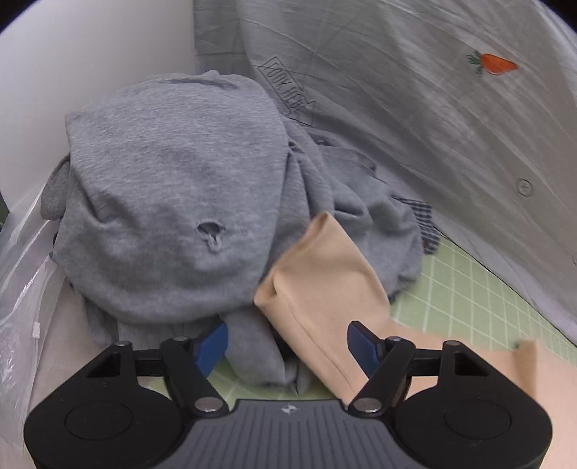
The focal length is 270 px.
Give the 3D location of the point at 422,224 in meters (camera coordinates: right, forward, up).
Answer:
(0.204, 0.373, 0.059)

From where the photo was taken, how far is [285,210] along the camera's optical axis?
174 millimetres

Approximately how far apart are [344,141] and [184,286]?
1.172 ft

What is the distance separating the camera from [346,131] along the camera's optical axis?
1.268 feet

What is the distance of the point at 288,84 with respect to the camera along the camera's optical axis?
369mm

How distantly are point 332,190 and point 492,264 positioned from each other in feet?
1.157

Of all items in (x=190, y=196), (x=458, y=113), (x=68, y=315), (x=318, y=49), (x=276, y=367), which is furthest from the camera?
(x=318, y=49)

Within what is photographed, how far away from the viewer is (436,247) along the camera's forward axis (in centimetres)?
35.3

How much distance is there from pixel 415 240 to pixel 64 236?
1.098ft

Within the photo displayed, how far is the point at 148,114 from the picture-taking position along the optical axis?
145mm

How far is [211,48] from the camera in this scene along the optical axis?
34.4 centimetres

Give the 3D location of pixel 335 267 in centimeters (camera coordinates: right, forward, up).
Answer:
(3.2, 18.5, -0.3)

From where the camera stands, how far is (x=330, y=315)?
18.7cm

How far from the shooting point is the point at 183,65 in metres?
0.351

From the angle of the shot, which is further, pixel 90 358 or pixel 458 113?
pixel 458 113

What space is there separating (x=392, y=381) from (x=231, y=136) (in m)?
0.167

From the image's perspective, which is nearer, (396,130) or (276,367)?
(276,367)

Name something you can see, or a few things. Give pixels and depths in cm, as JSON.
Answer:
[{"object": "checked cloth", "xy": [427, 224], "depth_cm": 37.5}]
